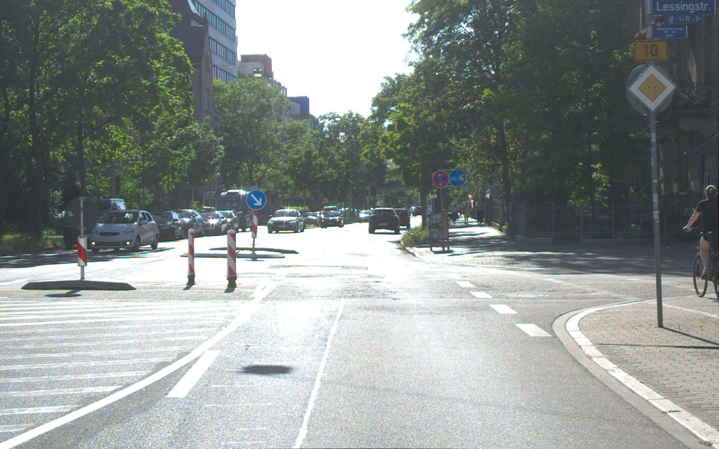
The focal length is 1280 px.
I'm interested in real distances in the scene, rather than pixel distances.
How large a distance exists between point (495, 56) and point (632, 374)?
142 ft

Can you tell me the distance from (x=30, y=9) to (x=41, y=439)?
37366mm

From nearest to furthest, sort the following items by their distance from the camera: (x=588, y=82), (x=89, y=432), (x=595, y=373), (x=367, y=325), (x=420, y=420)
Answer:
(x=89, y=432) → (x=420, y=420) → (x=595, y=373) → (x=367, y=325) → (x=588, y=82)

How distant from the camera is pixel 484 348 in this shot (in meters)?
13.4

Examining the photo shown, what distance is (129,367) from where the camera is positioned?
11605mm

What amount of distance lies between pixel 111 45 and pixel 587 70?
17.5 m

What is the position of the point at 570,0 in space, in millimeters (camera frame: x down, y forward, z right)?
(-7878, 46362, 7714)

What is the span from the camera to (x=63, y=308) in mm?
18163

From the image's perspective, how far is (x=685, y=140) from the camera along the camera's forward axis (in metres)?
47.3

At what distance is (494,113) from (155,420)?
158ft

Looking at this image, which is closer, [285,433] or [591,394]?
[285,433]

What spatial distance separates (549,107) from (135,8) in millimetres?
15480

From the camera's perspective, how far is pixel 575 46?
46.7m

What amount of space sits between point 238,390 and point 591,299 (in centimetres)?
1082

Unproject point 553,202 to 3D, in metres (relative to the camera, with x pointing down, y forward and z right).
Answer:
(-0.65, 49.50, 7.58)

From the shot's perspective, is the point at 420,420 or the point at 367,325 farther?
the point at 367,325

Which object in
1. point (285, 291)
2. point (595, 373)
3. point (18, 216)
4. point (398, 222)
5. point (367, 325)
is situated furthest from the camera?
point (398, 222)

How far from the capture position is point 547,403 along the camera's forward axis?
32.3 ft

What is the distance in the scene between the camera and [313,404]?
375 inches

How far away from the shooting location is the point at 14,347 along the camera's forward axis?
13.2 m

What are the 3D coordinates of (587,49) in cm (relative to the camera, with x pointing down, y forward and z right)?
(-614, 4657, 836)

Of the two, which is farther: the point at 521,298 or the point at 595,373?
the point at 521,298

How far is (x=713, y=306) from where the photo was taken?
18209mm
